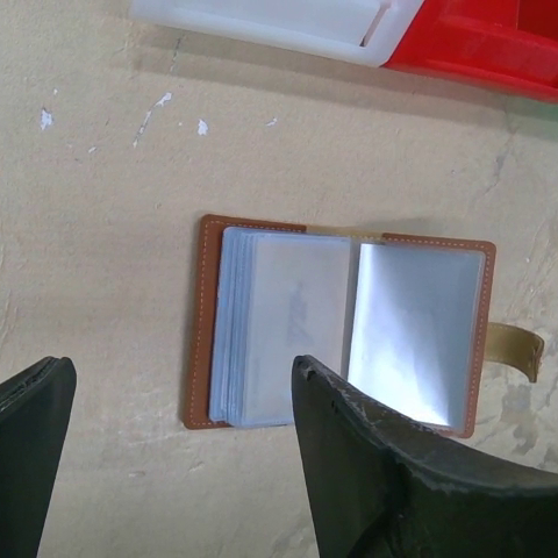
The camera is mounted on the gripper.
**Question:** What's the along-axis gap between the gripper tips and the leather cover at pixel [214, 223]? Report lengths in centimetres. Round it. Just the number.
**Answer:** 10

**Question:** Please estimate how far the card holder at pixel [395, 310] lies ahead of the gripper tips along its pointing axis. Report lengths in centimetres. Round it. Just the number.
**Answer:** 8

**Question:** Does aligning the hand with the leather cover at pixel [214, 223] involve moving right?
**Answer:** Yes

